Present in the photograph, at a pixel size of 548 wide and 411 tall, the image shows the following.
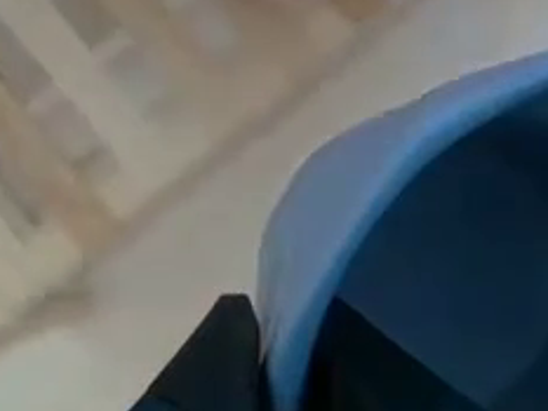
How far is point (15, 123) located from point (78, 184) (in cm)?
2.8

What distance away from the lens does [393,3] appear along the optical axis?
0.241m

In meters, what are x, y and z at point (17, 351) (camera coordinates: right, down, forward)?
(-0.135, 0.077, 0.391)

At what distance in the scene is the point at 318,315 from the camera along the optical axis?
0.264 ft

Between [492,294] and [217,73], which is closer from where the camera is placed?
[492,294]

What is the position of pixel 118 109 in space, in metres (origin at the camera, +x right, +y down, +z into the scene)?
(-0.049, -0.030, 0.233)

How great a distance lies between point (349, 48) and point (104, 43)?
7.8 centimetres

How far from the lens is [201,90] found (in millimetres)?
235

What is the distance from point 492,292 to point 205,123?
108 mm

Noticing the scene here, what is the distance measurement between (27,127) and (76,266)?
46mm

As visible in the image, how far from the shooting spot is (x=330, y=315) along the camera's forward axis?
0.097 metres

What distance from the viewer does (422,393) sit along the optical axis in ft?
0.250

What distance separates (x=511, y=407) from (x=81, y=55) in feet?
0.518

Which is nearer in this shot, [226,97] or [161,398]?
[161,398]

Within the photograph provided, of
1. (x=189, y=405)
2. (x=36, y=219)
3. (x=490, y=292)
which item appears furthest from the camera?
(x=36, y=219)

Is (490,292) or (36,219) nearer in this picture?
(490,292)

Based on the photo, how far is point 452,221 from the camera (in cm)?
15.8

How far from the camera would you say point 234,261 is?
0.400 metres

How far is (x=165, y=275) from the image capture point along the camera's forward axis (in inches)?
15.67

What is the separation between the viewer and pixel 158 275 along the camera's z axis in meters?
0.398

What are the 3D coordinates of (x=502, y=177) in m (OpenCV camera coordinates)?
(0.045, -0.006, 0.157)

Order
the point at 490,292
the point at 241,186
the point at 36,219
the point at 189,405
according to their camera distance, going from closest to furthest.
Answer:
1. the point at 189,405
2. the point at 490,292
3. the point at 36,219
4. the point at 241,186

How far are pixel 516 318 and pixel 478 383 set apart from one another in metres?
0.016
